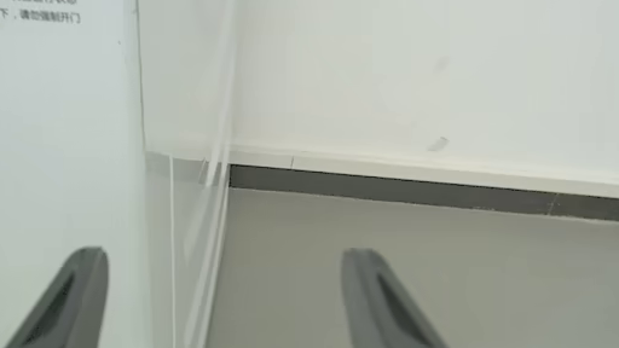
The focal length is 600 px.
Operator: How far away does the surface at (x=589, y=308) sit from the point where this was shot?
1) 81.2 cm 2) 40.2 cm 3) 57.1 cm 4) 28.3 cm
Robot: 1
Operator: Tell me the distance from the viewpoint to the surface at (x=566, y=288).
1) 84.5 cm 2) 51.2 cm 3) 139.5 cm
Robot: 1
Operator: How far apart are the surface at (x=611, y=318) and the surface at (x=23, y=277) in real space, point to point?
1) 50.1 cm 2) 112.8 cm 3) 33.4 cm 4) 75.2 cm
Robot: 4
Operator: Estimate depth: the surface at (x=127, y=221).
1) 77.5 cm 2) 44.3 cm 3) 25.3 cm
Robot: 3
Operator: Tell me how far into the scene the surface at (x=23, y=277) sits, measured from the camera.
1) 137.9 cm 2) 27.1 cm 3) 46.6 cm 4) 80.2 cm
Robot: 2
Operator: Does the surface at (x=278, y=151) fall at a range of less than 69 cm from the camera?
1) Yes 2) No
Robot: 2
